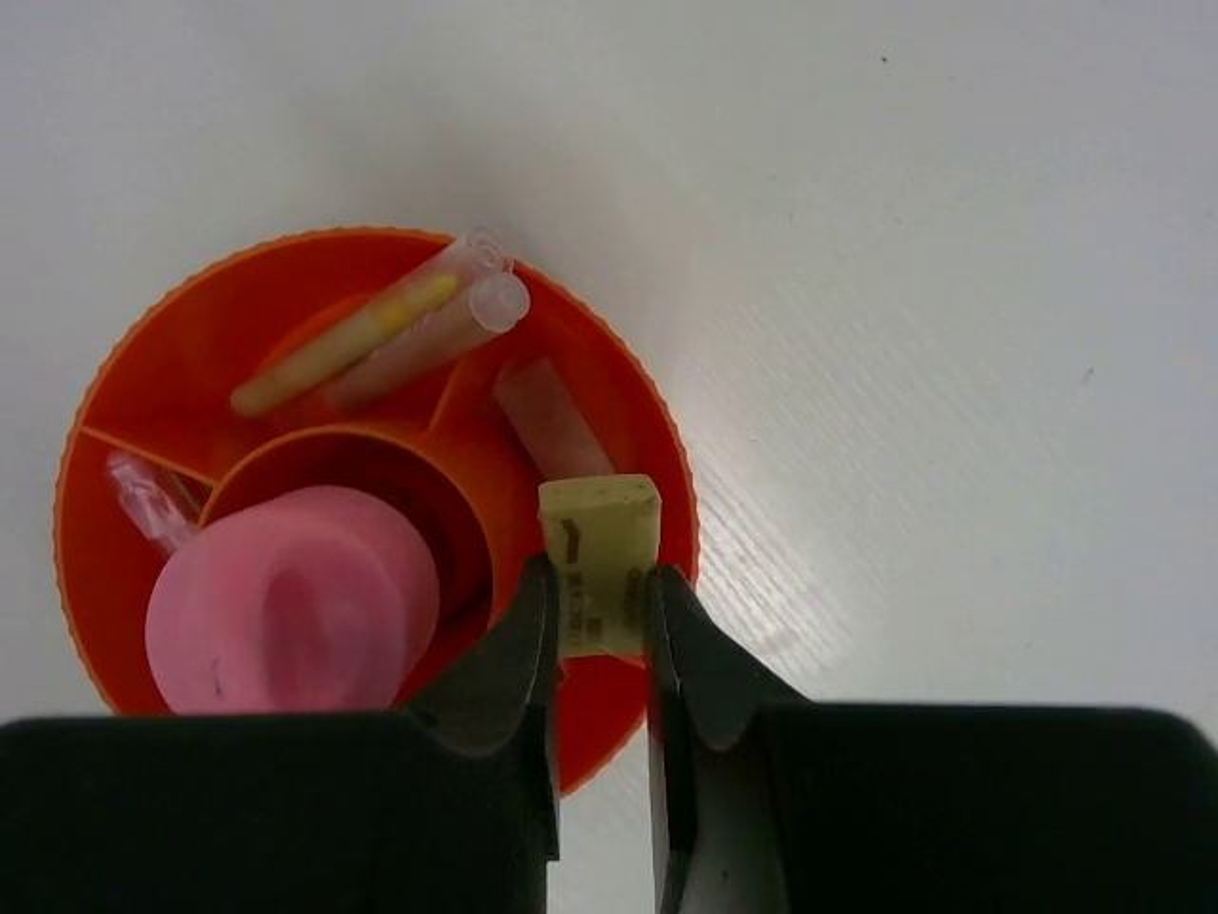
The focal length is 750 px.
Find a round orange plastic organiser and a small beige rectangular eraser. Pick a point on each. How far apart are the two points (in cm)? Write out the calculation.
Round orange plastic organiser: pixel (134, 362), depth ≈ 17.2 cm
Small beige rectangular eraser: pixel (600, 520), depth ≈ 13.0 cm
Gap across the image ≈ 11.4 cm
Depth gap = 17.2 − 13.0 = 4.2 cm
Total distance = √(gap across the image² + depth gap²) = √(11.4² + 4.2²) = 12.1 cm
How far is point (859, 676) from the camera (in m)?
0.280
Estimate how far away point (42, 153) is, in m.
0.249
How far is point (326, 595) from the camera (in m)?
0.118
